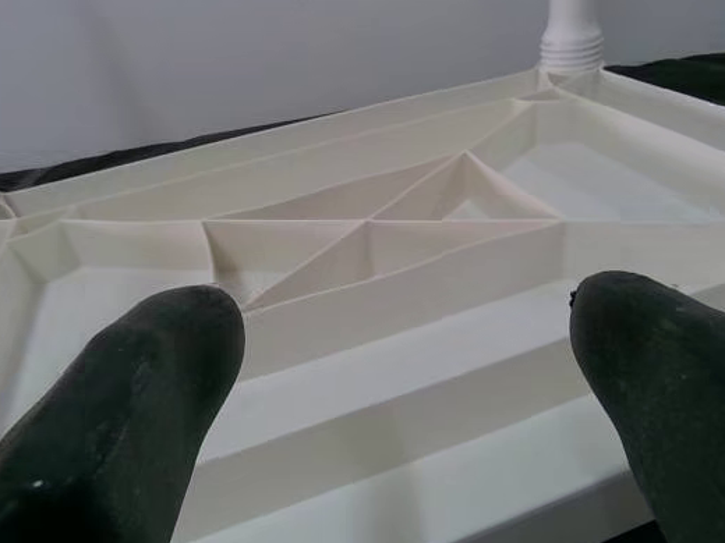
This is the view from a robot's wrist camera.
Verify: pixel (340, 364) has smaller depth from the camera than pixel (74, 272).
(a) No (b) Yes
b
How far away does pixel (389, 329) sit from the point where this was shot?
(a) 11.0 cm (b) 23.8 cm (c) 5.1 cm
b
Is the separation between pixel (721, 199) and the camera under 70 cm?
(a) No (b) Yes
b
